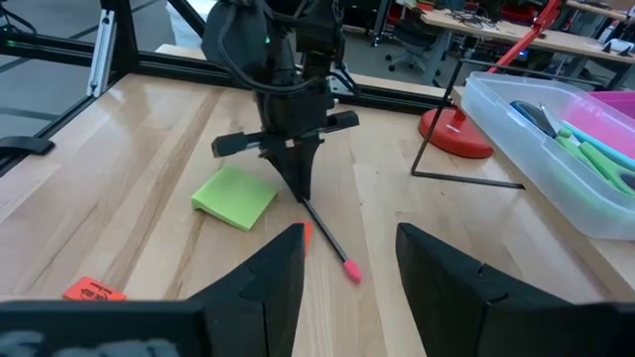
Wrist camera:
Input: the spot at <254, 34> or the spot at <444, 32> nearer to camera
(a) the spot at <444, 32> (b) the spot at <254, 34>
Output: b
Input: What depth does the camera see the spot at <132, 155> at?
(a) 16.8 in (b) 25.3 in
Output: a
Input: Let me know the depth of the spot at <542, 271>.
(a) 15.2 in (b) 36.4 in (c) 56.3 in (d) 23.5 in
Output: a
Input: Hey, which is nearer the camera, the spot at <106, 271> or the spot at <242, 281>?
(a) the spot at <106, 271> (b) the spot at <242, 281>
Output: b
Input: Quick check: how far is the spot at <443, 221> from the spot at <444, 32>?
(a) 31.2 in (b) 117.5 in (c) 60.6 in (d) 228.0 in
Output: b
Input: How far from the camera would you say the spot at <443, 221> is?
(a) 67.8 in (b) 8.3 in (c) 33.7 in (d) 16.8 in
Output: d
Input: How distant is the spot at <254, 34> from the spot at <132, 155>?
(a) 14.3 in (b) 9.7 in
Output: b
